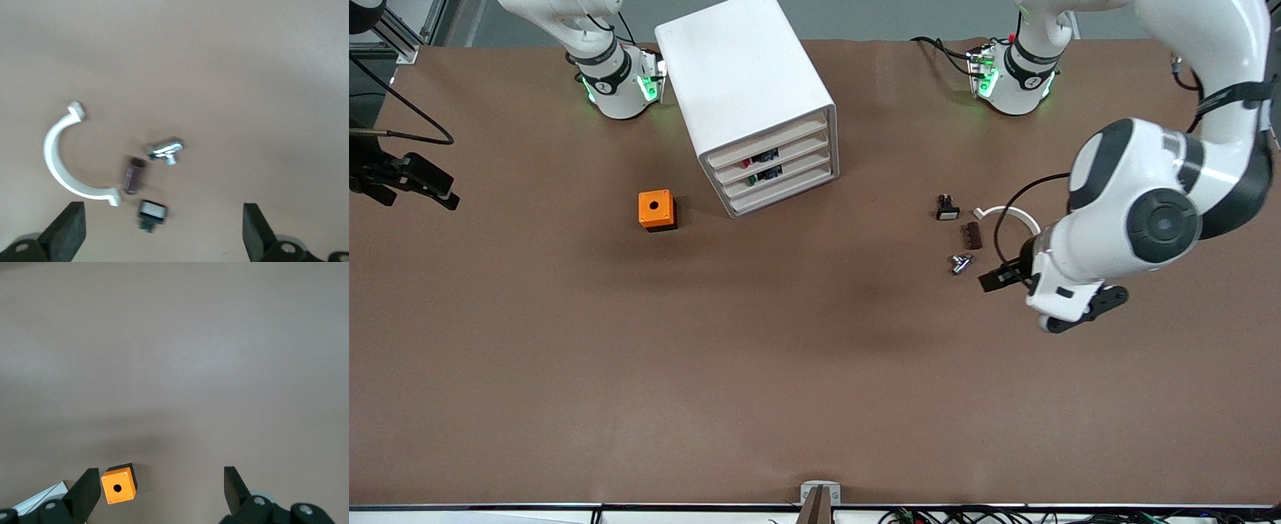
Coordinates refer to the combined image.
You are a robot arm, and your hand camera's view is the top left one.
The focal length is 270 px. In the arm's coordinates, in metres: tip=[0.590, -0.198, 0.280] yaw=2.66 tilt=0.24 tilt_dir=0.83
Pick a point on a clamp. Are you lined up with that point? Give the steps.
Clamp: pixel (61, 169)
Going straight down, the gripper lands at: (184, 100)
Error right in the picture ~ -0.228 m
Error up in the picture ~ -0.128 m
Picture right, in the arm's axes = (cos(yaw), sin(yaw)) = (cos(2.66), sin(2.66)) = (-0.886, 0.463)
Picture up, in the arm's axes = (-sin(yaw), cos(yaw)) = (-0.463, -0.886)
Move = error right * picture right + error up * picture up = -0.228 * (-0.886, 0.463) + (-0.128) * (-0.463, -0.886) = (0.261, 0.008) m
Target = tip + move = (0.590, -0.198) + (0.261, 0.008) = (0.851, -0.190) m
Length of the move = sqrt(0.261**2 + 0.008**2) = 0.261 m
Lined up (within 0.02 m)? 0.261 >= 0.02, so no
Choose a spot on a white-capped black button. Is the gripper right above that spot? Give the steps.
White-capped black button: pixel (152, 211)
Going straight down, the gripper lands at: (184, 100)
Error right in the picture ~ -0.063 m
Error up in the picture ~ -0.206 m
Picture right, in the arm's axes = (cos(yaw), sin(yaw)) = (cos(2.66), sin(2.66)) = (-0.886, 0.463)
Picture up, in the arm's axes = (-sin(yaw), cos(yaw)) = (-0.463, -0.886)
Move = error right * picture right + error up * picture up = -0.063 * (-0.886, 0.463) + (-0.206) * (-0.463, -0.886) = (0.151, 0.153) m
Target = tip + move = (0.590, -0.198) + (0.151, 0.153) = (0.741, -0.045) m
Length of the move = sqrt(0.151**2 + 0.153**2) = 0.215 m
Lined up (within 0.02 m)? 0.215 >= 0.02, so no
